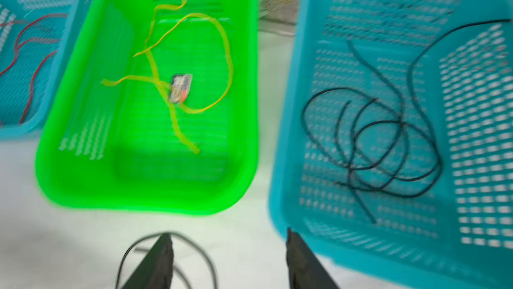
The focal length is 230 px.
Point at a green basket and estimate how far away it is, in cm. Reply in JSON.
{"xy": [112, 156], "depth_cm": 35.8}
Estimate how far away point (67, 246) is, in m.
0.322
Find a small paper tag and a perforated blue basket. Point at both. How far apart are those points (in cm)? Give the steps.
Small paper tag: pixel (181, 82), depth ≈ 40.1 cm
Perforated blue basket: pixel (468, 242), depth ≈ 26.6 cm
Gap across the image ≈ 41.0 cm
Depth gap = 40.1 - 26.6 = 13.5 cm
Straight-line distance = √(gap across the image² + depth gap²) = √(41.0² + 13.5²) = 43.2 cm
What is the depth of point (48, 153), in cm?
27.2
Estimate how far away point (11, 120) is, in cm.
40.7
